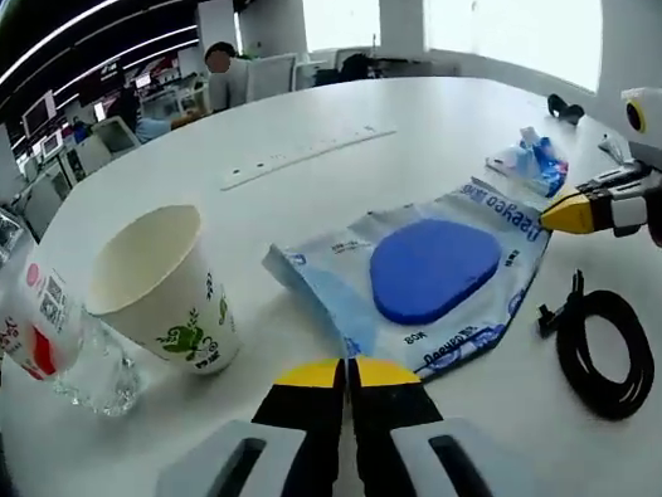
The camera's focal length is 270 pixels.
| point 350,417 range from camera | 0.115m |
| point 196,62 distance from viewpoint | 4.019m |
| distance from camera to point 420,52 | 2.073m |
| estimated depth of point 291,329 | 0.159m |
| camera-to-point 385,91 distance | 0.711m |
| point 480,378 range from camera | 0.120m |
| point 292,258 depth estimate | 0.171m |
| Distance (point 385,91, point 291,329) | 0.794m |
